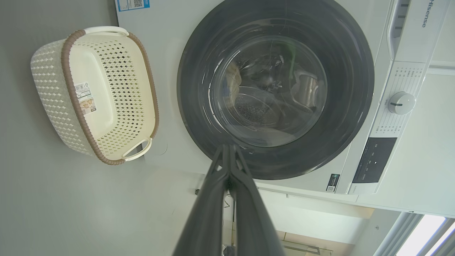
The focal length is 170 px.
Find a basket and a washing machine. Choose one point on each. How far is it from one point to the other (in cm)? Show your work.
Basket: at (90, 67), depth ≈ 43.7 cm
Washing machine: at (289, 75), depth ≈ 45.9 cm
Gap in the image plane ≈ 51.9 cm
Depth gap = 45.9 - 43.7 = 2.2 cm
Straight-line distance = √(gap in the image plane² + depth gap²) = √(51.9² + 2.2²) = 51.9 cm
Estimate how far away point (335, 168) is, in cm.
49.8
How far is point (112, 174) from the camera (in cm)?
54.6
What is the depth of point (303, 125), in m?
0.476
